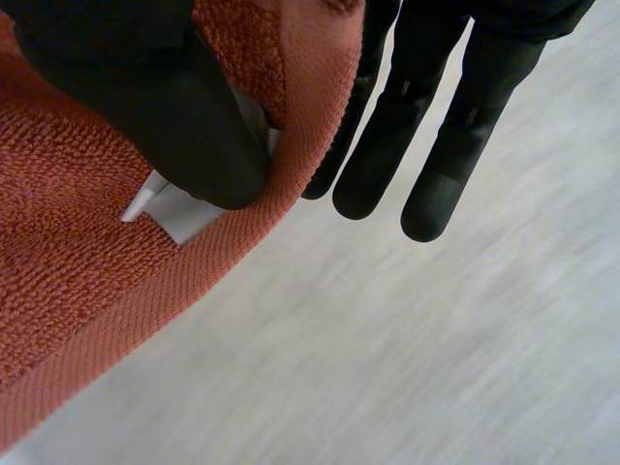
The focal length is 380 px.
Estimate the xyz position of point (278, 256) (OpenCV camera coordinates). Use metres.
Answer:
(-0.039, 0.037, 0.527)

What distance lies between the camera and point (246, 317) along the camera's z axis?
51.3cm

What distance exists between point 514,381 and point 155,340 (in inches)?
20.79

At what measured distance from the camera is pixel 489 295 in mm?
580

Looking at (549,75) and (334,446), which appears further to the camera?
(549,75)

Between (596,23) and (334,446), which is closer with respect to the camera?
(334,446)

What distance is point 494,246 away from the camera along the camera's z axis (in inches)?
23.14

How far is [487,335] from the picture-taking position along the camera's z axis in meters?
0.57

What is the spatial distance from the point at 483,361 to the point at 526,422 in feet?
0.39

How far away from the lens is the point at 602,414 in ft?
1.97

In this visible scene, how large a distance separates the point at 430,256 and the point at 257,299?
0.859ft

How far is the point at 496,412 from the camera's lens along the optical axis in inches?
22.40

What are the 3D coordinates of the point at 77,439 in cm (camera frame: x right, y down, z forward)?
(-28.3, 25.9, 46.6)

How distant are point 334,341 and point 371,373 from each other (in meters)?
0.07

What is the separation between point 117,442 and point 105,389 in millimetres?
67

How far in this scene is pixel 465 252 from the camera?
578mm

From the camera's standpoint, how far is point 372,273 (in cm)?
54.9

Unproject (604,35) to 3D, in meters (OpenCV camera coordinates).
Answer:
(0.514, -0.335, 0.653)

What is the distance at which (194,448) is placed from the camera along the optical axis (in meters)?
0.49

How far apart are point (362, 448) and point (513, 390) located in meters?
0.25
